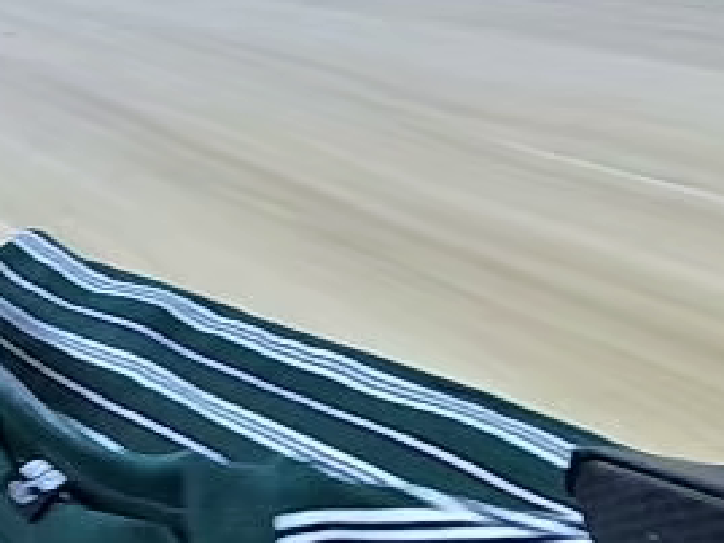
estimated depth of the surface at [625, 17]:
49.8 cm
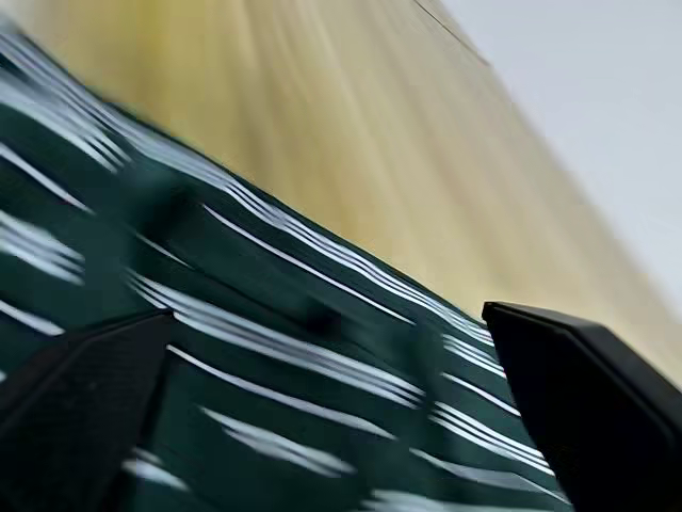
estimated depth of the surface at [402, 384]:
14.4 cm
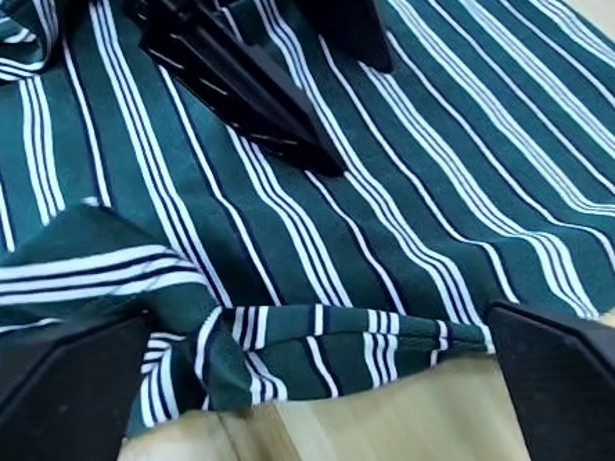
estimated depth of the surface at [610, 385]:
5.7 cm
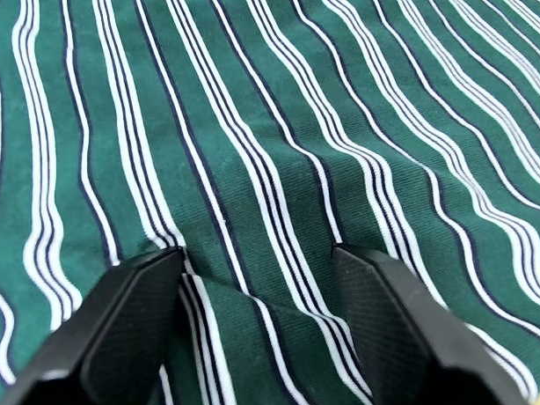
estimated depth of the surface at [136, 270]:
7.0 cm
